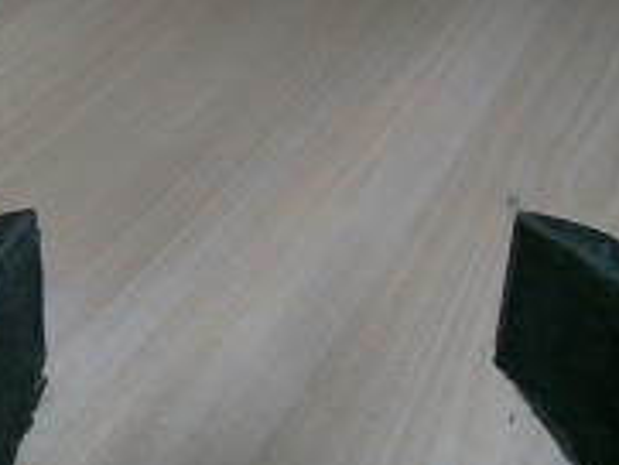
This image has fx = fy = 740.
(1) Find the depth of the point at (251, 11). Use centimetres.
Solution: The distance from the camera to the point at (251, 11) is 21.3 centimetres.
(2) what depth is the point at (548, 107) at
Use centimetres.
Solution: Relative to the camera, the point at (548, 107) sits at a depth of 22.4 centimetres.
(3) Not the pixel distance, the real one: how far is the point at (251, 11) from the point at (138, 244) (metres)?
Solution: The straight-line distance between the point at (251, 11) and the point at (138, 244) is 0.089 metres.
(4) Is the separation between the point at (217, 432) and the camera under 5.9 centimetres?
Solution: no
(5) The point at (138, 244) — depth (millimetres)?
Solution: From the lens, the point at (138, 244) is about 158 millimetres away.
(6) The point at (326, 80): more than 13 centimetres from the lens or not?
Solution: yes
